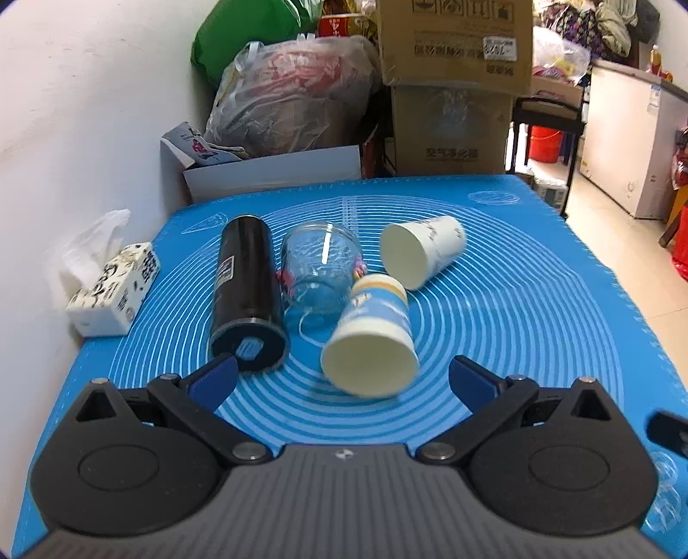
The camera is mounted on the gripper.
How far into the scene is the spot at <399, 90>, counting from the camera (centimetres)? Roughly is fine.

Approximately 52 cm.

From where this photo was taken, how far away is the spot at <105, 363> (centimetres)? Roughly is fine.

Approximately 28 cm.

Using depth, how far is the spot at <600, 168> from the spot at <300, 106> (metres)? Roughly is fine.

Approximately 1.99 m.

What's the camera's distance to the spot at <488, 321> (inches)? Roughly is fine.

Approximately 11 in.

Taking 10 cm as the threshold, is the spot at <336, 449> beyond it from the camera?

No.

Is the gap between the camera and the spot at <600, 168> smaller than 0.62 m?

No.

